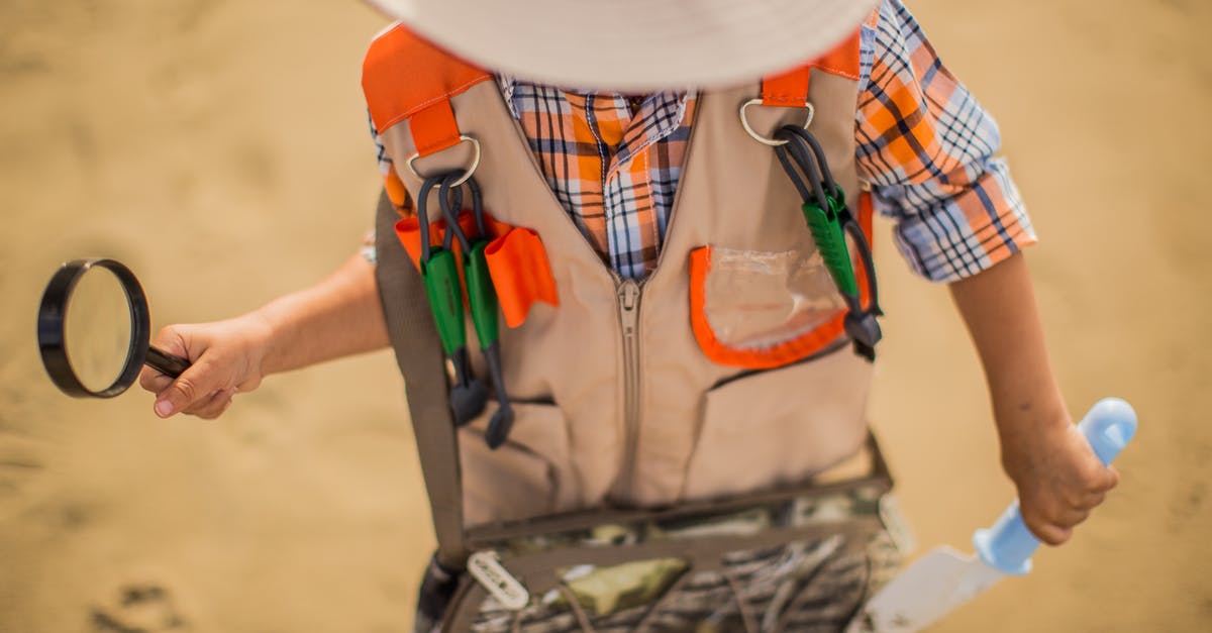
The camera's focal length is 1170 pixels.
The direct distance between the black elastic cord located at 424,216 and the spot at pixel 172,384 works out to 174 millimetres.
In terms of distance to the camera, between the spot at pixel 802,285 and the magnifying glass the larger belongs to the spot at pixel 802,285.
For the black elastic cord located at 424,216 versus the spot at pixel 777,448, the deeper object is the spot at pixel 777,448.
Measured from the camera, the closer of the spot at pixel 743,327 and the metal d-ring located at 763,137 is the metal d-ring located at 763,137.
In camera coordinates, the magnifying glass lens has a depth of 625 millimetres.
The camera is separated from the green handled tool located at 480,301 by 719 millimetres.
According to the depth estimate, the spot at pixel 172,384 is 674 millimetres from the camera.
